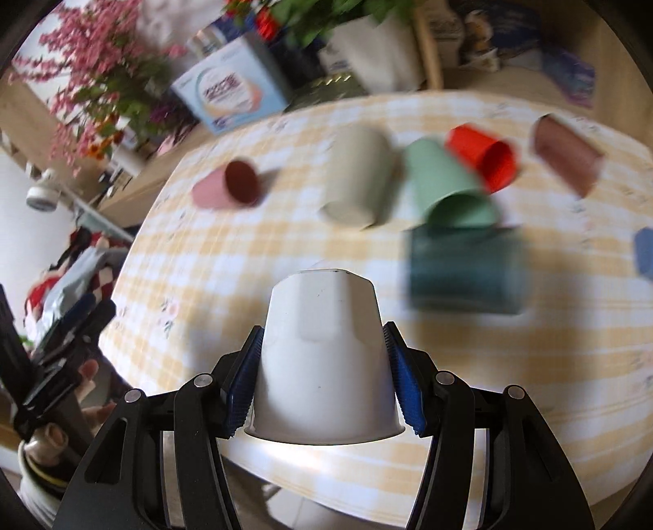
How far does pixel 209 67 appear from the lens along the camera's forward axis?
0.42 metres

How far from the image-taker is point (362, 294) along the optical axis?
0.10 meters

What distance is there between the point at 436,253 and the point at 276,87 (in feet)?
1.87

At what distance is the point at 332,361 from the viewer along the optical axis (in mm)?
82

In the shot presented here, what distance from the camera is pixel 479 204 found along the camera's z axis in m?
0.17

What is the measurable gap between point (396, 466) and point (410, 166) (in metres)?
0.27

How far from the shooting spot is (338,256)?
0.844 feet

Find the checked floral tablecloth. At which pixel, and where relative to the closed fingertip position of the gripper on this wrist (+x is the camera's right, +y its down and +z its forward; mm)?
(245, 261), offset (-97, -48, 175)

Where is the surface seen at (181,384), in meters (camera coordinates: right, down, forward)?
(-0.180, 0.145, 0.262)

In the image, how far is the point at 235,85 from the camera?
1.559 feet

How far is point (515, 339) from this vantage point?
0.16 meters

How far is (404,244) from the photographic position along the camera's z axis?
23.5 centimetres

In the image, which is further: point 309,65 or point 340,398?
point 309,65

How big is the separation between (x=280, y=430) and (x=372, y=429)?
31mm

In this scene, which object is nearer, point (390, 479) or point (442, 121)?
point (390, 479)

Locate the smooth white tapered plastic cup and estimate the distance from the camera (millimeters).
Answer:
[325, 359], 83 millimeters

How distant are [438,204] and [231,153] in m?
0.45

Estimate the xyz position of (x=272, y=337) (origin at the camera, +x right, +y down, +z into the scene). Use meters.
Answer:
(-0.020, 0.026, 0.095)

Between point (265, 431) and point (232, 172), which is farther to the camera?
point (232, 172)
